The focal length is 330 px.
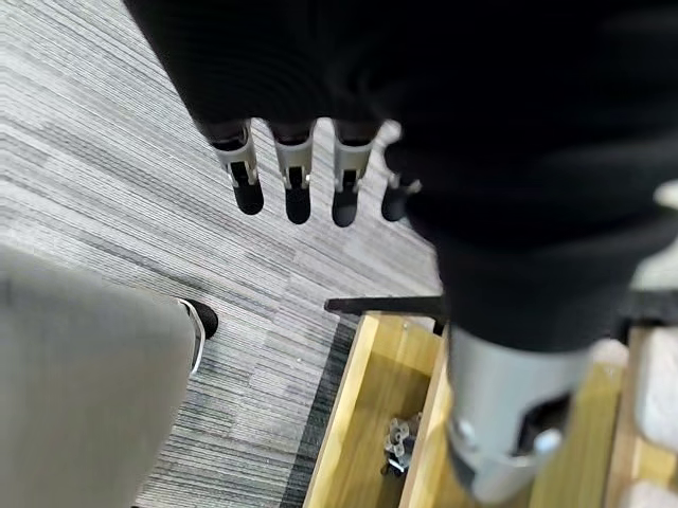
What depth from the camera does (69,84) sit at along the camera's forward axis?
0.49m

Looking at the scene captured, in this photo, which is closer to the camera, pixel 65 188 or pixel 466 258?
pixel 466 258

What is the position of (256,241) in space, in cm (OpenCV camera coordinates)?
(-16.4, -5.9, 60.4)

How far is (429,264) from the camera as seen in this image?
0.80 meters

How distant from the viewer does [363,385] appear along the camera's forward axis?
1.842ft

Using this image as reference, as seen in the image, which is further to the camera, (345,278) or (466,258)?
(345,278)

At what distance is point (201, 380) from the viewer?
54.7cm

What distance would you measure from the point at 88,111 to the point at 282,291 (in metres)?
0.41

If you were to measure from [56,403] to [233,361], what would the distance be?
448 mm

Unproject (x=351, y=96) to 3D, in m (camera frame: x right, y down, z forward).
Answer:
(0.001, -0.036, 0.068)

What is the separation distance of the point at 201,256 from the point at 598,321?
1.926 ft

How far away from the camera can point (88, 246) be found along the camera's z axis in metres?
0.49

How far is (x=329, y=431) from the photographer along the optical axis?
537 mm

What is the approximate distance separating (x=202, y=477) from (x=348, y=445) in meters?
0.24

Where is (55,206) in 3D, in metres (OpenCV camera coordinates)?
(-0.420, -0.097, 0.476)

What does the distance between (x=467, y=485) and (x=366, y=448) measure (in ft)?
1.75

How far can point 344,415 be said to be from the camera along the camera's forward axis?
0.55 metres

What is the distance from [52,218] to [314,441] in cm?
55.8

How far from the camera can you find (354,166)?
14.3 centimetres

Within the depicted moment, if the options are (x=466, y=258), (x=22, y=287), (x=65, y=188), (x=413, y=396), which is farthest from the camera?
(x=413, y=396)

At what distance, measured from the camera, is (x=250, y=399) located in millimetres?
580

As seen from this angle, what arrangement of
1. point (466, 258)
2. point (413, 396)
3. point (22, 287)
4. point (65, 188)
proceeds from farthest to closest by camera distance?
point (413, 396), point (65, 188), point (22, 287), point (466, 258)

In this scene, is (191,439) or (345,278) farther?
(345,278)
